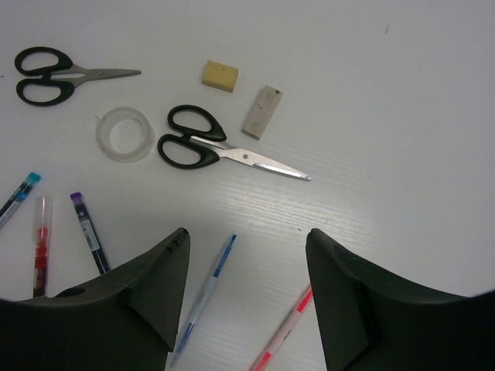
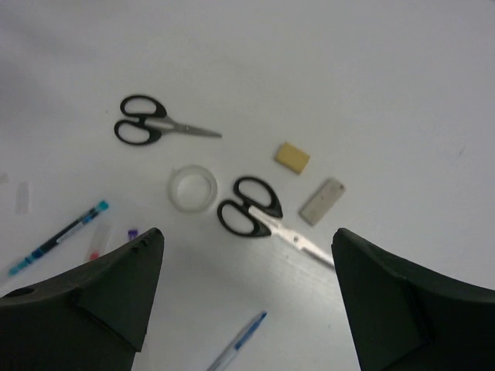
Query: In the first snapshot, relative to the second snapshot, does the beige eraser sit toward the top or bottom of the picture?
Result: top
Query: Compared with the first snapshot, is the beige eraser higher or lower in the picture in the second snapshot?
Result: lower
